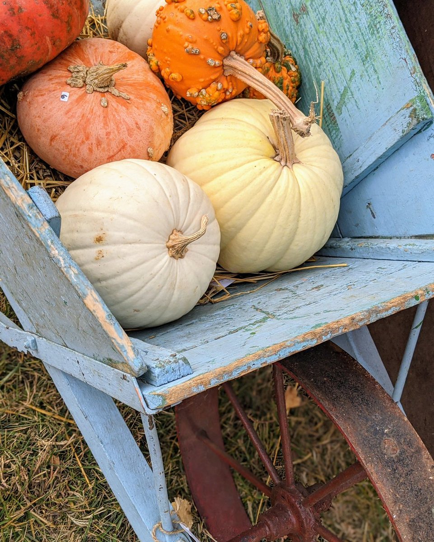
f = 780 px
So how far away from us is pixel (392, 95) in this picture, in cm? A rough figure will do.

125 cm

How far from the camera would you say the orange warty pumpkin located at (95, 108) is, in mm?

1181 mm

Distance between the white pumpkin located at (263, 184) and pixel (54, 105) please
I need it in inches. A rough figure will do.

13 in

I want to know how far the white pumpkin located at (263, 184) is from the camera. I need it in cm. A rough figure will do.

119 cm

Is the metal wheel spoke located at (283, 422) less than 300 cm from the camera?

Yes

